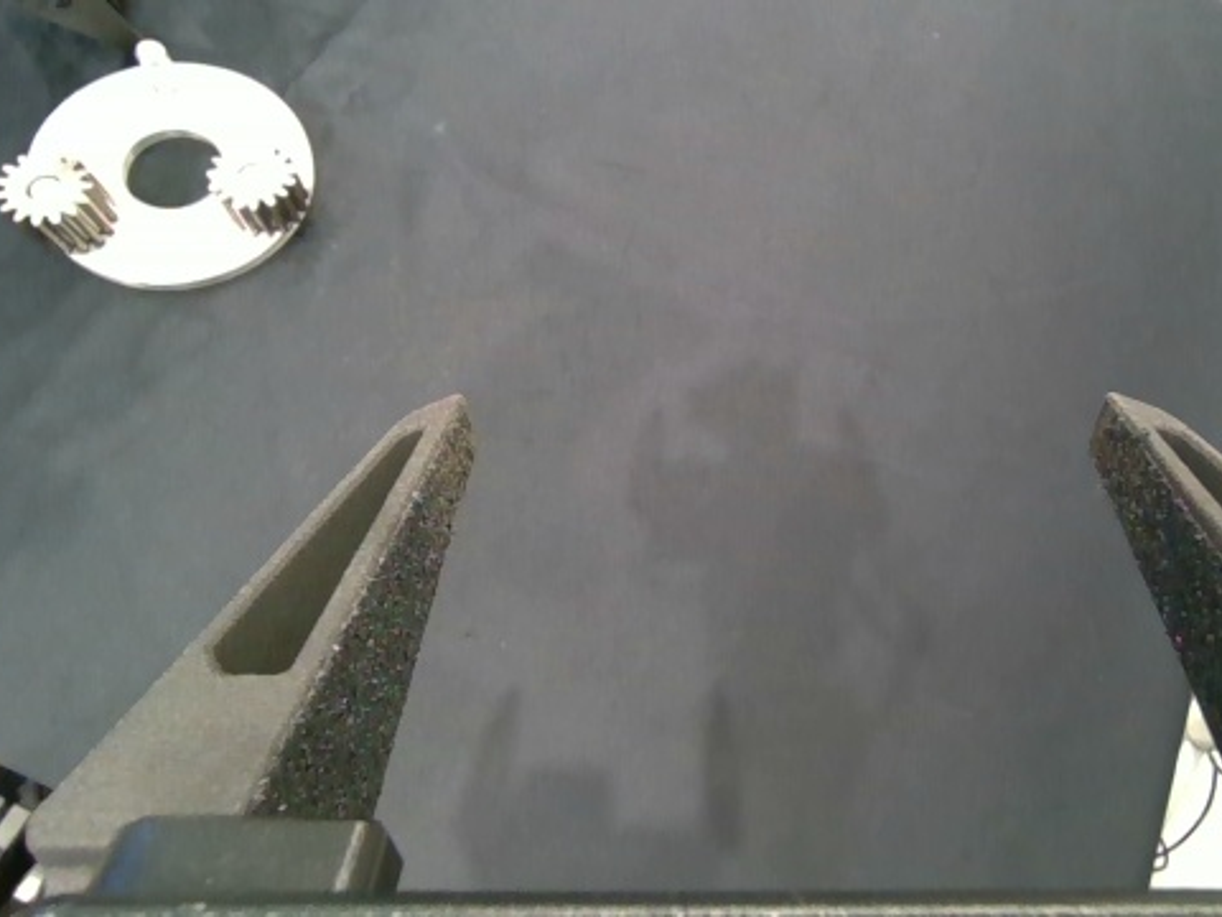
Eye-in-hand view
1. Quick check: width of the gear seen at 52,199 in inches?
1.5
2. Distance of the gear seen at 52,199 from the lens in inches?
16.2
